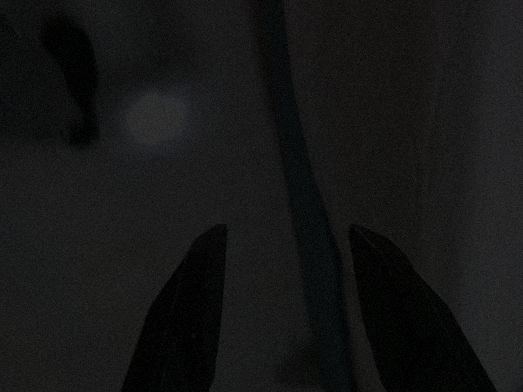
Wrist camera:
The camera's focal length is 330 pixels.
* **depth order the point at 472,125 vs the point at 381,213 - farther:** the point at 381,213
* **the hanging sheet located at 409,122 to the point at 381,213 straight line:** 0.110 meters
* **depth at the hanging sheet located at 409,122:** 0.278 meters
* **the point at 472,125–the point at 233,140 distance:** 0.457 meters
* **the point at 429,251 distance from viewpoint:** 0.315 meters
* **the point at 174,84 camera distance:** 0.576 meters
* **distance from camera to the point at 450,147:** 0.264 meters
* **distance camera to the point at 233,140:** 0.654 meters
